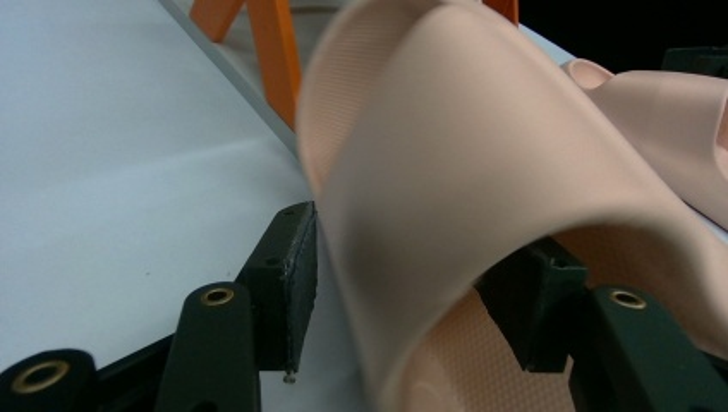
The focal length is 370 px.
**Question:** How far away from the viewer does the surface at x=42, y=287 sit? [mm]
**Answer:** 125 mm

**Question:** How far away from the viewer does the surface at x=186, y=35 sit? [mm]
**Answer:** 265 mm

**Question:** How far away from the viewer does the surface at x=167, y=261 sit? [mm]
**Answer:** 144 mm

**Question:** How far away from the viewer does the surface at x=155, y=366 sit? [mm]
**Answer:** 62 mm

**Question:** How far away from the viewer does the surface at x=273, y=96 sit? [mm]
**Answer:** 205 mm

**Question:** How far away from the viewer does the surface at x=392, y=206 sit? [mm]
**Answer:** 103 mm

